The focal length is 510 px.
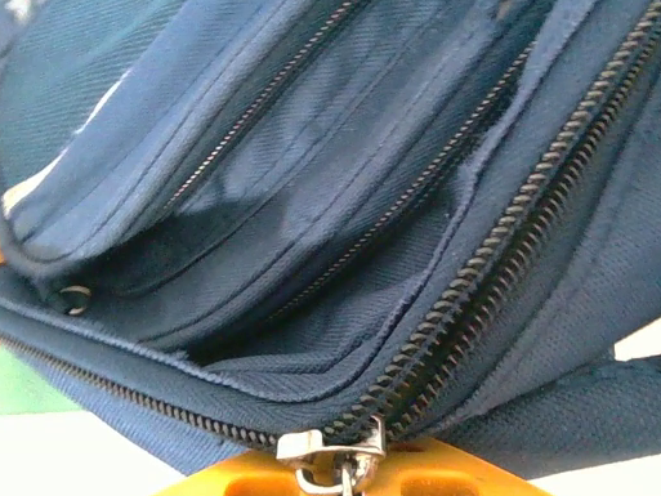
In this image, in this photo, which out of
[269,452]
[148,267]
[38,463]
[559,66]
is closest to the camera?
[269,452]

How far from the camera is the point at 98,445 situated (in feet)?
1.012

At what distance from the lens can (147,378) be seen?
0.104 m

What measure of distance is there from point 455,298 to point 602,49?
60 millimetres

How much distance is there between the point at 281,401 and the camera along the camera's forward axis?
0.089m

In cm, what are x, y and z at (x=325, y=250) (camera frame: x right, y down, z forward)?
(-0.1, 0.1, 13.0)

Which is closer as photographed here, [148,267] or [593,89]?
[593,89]

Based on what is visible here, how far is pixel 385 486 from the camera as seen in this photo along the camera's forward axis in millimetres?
68

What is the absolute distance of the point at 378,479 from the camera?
6.9 cm

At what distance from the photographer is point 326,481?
0.225 feet

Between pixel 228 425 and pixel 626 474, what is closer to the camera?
pixel 228 425

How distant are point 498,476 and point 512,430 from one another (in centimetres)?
4.2

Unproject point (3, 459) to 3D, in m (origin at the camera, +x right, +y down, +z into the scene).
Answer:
(-0.231, 0.150, 0.360)

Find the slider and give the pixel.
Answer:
(327, 446)

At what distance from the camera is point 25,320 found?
140 mm

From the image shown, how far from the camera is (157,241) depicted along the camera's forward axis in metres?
0.158

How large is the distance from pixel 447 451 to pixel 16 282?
0.143 meters

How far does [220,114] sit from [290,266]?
50 millimetres
